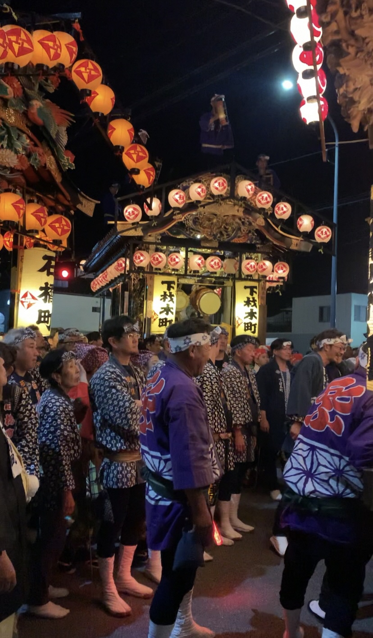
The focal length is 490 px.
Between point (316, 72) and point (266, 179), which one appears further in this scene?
point (266, 179)

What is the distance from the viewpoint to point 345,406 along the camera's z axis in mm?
2758

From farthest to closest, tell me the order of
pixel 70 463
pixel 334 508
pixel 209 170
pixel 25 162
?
pixel 209 170, pixel 25 162, pixel 70 463, pixel 334 508

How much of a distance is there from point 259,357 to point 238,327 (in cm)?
485

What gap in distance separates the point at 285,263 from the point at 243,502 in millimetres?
10092

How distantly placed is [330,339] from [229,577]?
109 inches

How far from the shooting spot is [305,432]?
2.97 meters

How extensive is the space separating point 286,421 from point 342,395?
354 cm

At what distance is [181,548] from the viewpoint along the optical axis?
9.14 feet

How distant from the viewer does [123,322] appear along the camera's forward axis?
4289mm

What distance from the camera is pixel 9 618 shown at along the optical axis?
2.54m

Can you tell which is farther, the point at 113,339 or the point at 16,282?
the point at 16,282

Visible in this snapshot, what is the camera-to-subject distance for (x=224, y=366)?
6.09 m

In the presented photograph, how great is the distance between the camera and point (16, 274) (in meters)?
10.9

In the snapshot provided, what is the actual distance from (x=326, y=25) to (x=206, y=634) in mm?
4072

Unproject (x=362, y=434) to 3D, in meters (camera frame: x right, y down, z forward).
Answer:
(0.94, 0.62, 2.62)

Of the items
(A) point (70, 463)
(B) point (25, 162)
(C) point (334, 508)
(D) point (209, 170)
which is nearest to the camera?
(C) point (334, 508)

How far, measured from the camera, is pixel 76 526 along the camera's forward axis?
474 centimetres

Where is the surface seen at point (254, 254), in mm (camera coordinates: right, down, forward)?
(2207, -2097, 15945)

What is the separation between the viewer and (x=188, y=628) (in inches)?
136

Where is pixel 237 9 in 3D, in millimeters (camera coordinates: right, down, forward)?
(1045, -6324, 10008)

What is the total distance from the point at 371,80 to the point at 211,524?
2653 mm
